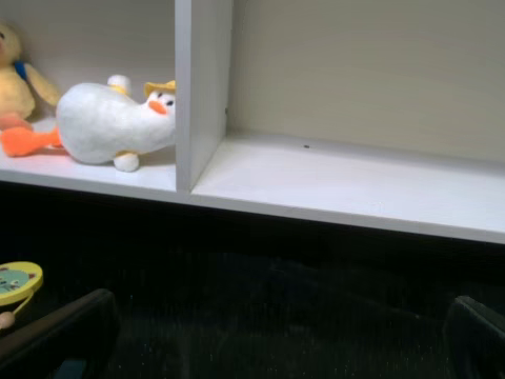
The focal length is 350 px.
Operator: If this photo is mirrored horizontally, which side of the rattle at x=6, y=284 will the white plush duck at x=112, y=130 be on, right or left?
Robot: Left
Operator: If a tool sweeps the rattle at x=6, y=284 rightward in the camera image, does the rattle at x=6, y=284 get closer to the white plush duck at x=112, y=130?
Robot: Yes
